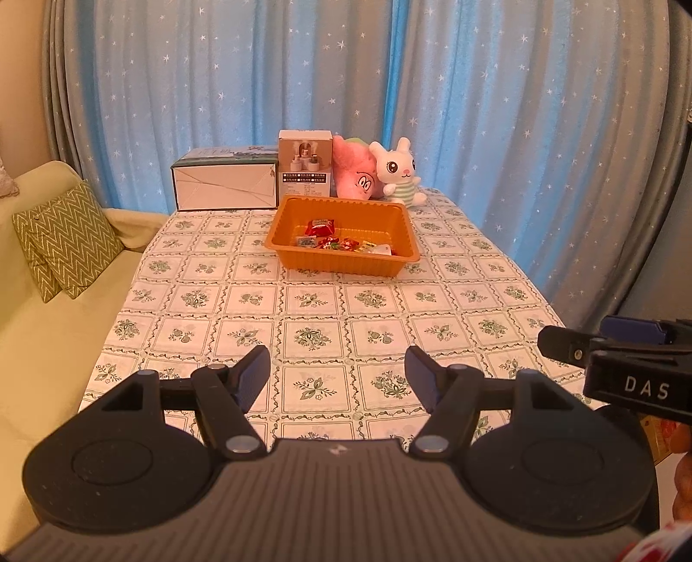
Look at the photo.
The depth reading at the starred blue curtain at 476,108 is 88.8 centimeters.
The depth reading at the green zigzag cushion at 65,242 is 90.3 centimeters.
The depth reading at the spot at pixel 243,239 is 67.8 centimeters.
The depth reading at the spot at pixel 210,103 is 95.6 centimeters.
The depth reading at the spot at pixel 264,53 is 88.7 centimeters.
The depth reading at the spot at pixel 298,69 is 88.2 centimeters.
